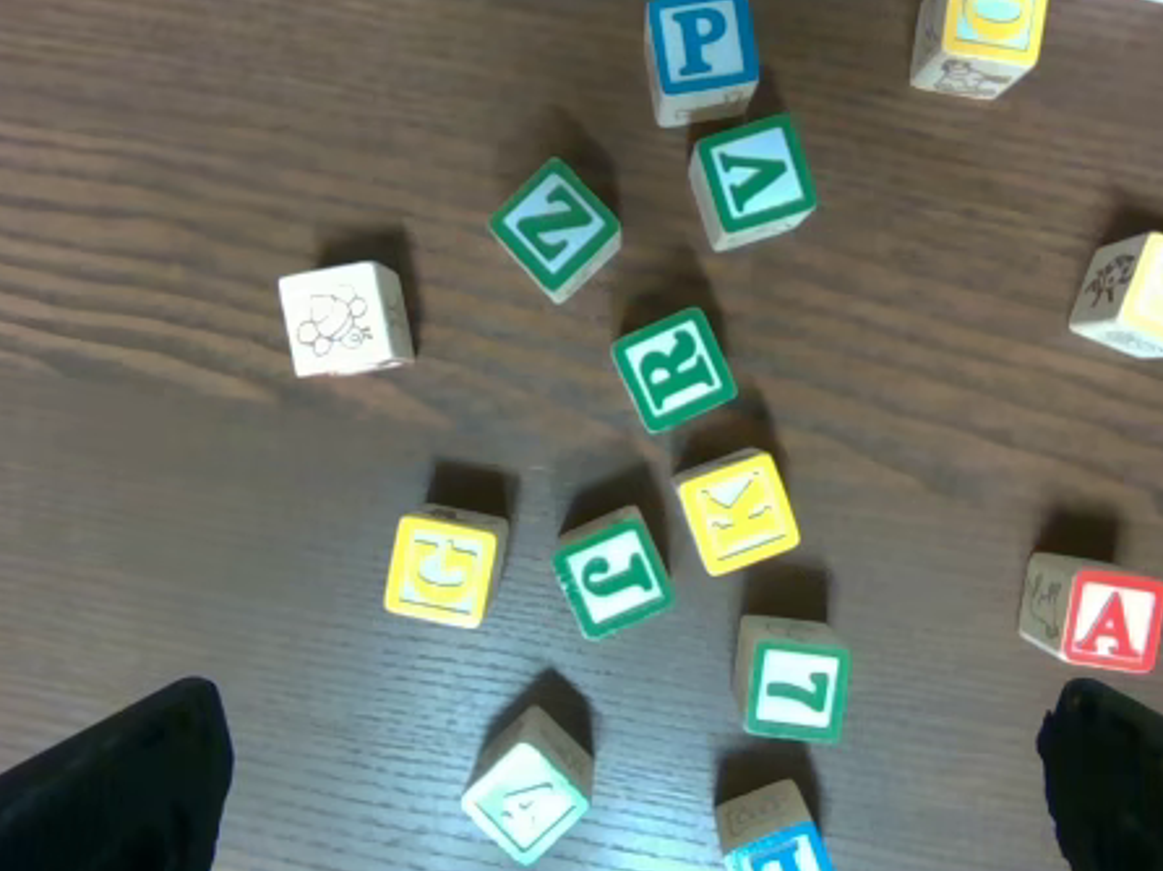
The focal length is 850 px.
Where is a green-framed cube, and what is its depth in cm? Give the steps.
Location: (556, 230)
Edges: (518, 191), (597, 270)
Span in pixels = √((597 - 518)² + (270 - 191)²) = 112 px
True span ≈ 3.3 cm
Distance = focal length · true span / span in pixels = 850 · 3.3 / 112 = 25.0 cm
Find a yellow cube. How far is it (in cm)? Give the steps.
Location: (731, 491)
Edges: (719, 459), (757, 561)
Span in pixels = √((757 - 719)² + (561 - 459)²) = 109 px
True span ≈ 3.3 cm
Distance = focal length · true span / span in pixels = 850 · 3.3 / 109 = 25.7 cm
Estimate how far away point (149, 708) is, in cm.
8.5
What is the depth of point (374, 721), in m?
0.29
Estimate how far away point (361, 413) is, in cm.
28.4
